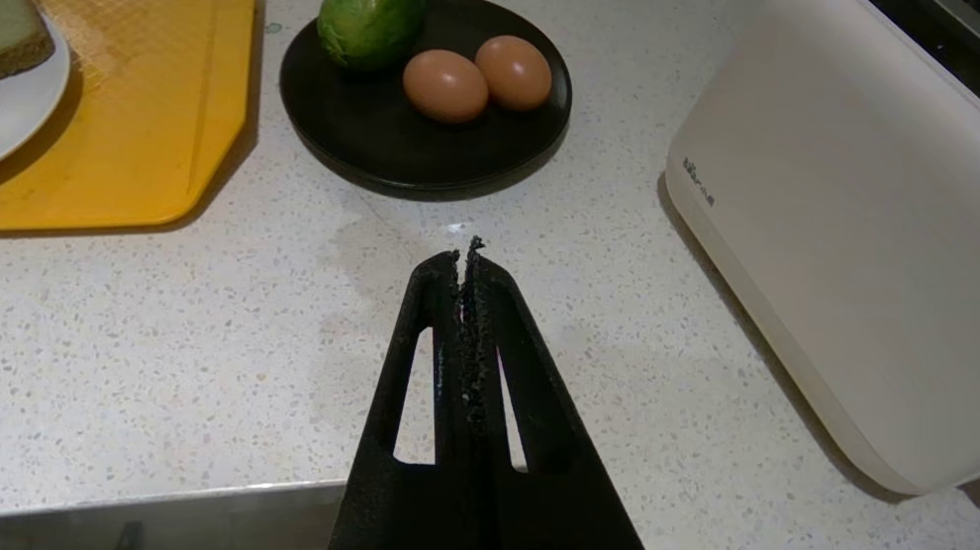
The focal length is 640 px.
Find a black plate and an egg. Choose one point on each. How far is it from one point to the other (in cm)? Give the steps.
Black plate: at (415, 156), depth ≈ 42.2 cm
Egg: at (445, 87), depth ≈ 41.0 cm
Offset across the image ≈ 4.6 cm
Depth offset = 42.2 - 41.0 = 1.2 cm
Distance = √(offset across the image² + depth offset²) = √(4.6² + 1.2²) = 4.8 cm
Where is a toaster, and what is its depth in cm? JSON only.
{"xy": [845, 176], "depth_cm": 28.2}
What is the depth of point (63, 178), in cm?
40.5
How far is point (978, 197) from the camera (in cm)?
23.4
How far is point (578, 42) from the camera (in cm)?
50.0
